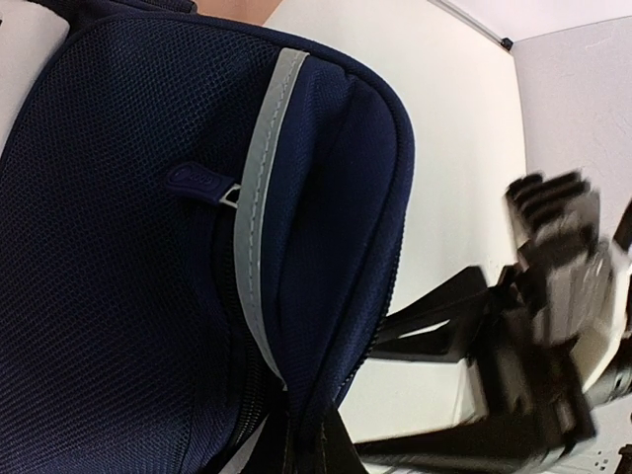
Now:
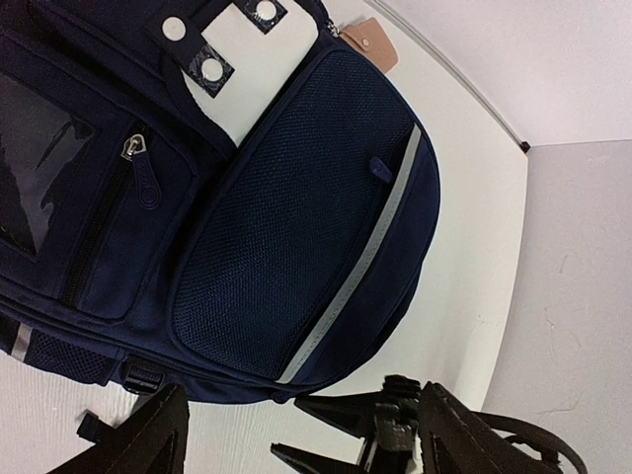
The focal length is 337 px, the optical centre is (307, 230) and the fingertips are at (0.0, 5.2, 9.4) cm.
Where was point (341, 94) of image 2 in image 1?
[92, 100]
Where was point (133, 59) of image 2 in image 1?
out of view
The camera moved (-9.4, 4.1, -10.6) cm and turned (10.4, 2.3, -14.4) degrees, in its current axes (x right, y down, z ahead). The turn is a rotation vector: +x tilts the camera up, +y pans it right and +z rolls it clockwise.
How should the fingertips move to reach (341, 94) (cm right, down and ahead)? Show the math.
Match in image 1: (92, 100)
Lens distortion: too large to triangulate
Depth: about 22.0 cm
Right of the camera: about 2.3 cm
Down from the camera: about -9.5 cm
Offset = (right, down, depth) - fingertips = (2.3, -9.5, 22.0) - (0.0, 5.2, 9.4) = (2.3, -14.7, 12.6) cm
If I closed now, would that point be between the fingertips? no
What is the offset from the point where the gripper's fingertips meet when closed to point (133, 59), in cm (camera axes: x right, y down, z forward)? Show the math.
Match in image 1: out of view, so can't triangulate
Depth: about 15.5 cm
Right of the camera: about -9.8 cm
Down from the camera: about -9.6 cm
Offset = (right, down, depth) - fingertips = (-9.8, -9.6, 15.5) - (0.0, 5.2, 9.4) = (-9.8, -14.8, 6.1) cm
If I closed now, would that point be between the fingertips? no
